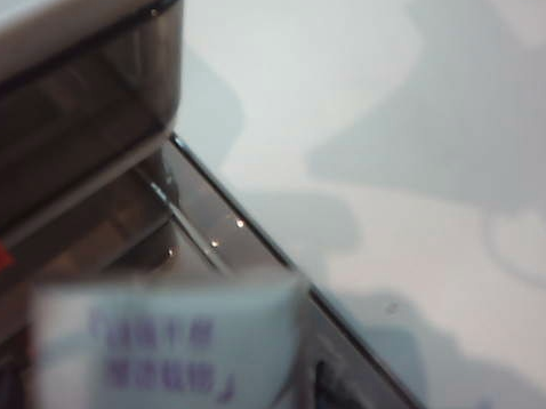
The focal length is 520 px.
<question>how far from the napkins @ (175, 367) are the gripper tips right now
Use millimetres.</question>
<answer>3 millimetres.</answer>
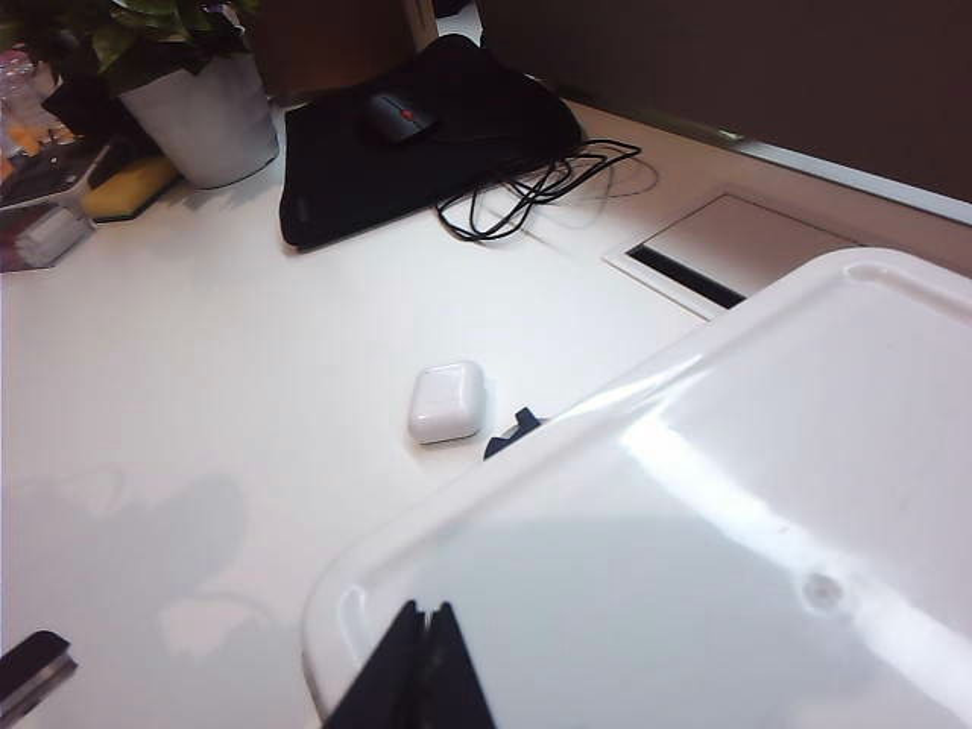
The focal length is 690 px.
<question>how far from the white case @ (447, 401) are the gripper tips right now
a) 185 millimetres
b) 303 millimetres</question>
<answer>b) 303 millimetres</answer>
